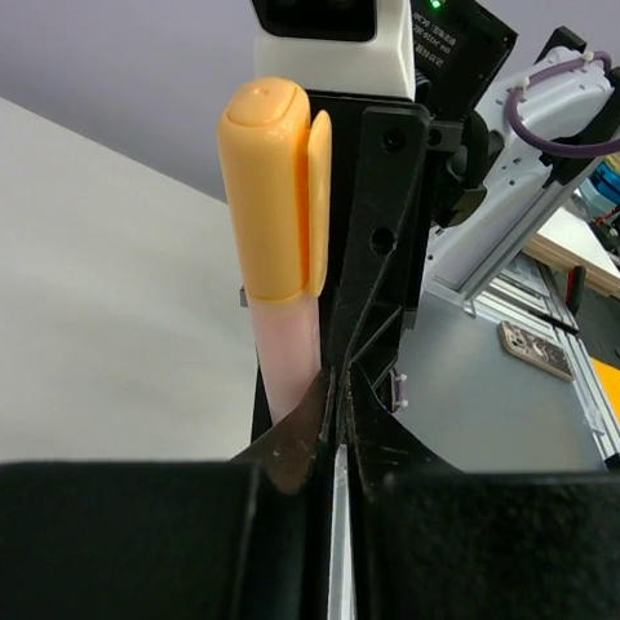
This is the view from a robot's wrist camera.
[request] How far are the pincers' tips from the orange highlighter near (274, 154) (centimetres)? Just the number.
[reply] 8.0
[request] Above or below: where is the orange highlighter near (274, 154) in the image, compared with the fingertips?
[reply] above
